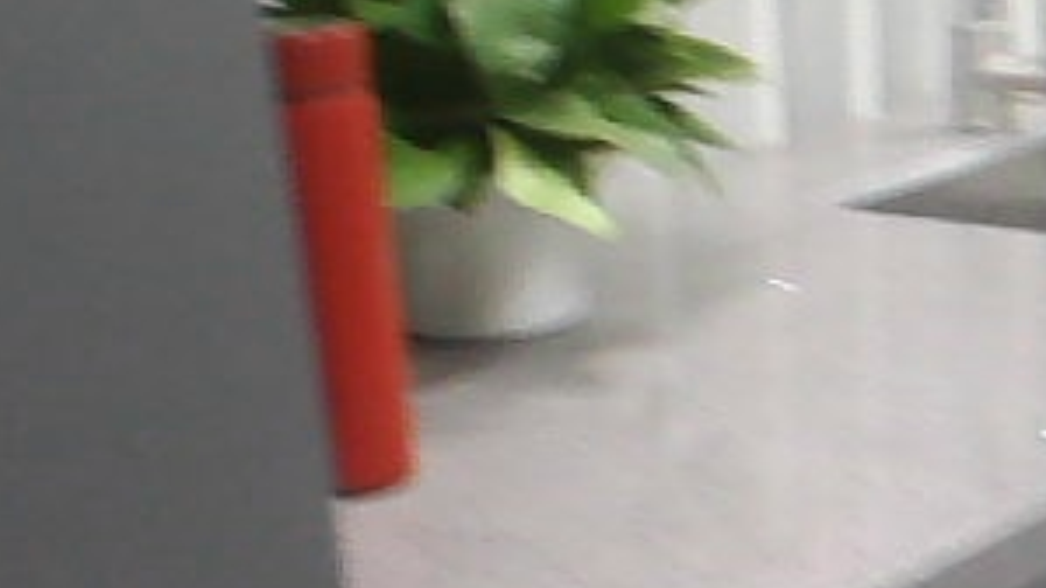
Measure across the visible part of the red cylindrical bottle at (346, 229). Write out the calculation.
True size ≈ 23.7 cm
Endpoints: (319, 24), (382, 489)
Size in pixels = √((382 - 319)² + (489 - 24)²) = 469 px
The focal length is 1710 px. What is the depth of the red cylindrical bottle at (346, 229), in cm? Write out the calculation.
Depth = focal length × true size / size in pixels = 1710 × 23.7 / 469 = 86.4 cm
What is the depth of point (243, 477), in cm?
52.0
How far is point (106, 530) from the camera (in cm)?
49.1
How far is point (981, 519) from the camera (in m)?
0.777
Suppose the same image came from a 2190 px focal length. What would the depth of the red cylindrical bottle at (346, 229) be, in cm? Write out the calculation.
Depth = focal length × true size / size in pixels = 2190 × 23.7 / 469 = 110.7 cm
